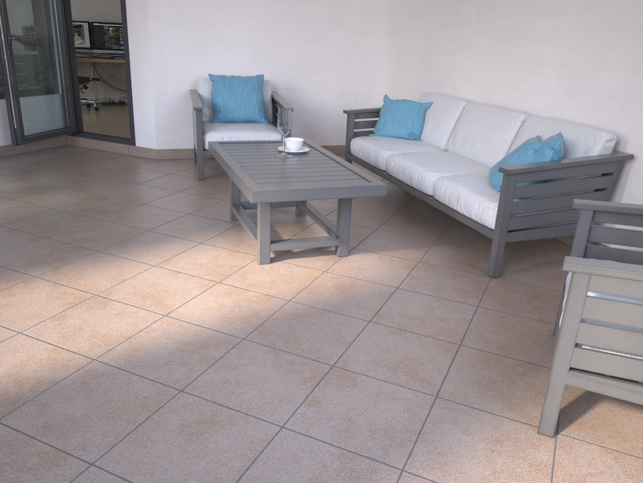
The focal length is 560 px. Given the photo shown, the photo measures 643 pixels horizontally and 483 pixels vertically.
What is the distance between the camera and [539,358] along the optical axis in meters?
2.24

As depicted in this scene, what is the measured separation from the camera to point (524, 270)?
3097 millimetres

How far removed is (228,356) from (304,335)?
34 centimetres

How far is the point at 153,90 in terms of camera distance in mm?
5002

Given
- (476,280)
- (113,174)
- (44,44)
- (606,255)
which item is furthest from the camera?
(44,44)

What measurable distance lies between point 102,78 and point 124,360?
8.28m

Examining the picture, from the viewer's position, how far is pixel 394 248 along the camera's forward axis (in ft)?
10.9

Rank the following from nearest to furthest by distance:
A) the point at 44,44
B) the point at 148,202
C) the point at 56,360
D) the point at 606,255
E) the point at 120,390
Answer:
the point at 120,390 < the point at 56,360 < the point at 606,255 < the point at 148,202 < the point at 44,44

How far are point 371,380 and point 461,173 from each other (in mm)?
1921

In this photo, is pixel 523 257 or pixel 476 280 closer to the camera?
pixel 476 280

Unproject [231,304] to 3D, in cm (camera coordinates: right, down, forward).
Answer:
(-41, 29, 255)

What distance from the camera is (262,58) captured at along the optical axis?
5230 millimetres

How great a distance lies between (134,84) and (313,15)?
5.82 ft

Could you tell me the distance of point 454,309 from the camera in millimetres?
2616

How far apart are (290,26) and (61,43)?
2156 mm

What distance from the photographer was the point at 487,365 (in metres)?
2.18

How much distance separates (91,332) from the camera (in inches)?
89.3

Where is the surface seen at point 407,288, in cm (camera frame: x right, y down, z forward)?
(43, 24, 281)

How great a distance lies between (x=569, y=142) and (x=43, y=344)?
112 inches

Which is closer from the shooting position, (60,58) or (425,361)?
(425,361)

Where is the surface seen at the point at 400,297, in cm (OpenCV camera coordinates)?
(38, 27, 271)

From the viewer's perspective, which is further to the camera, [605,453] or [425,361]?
[425,361]

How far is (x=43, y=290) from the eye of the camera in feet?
8.54
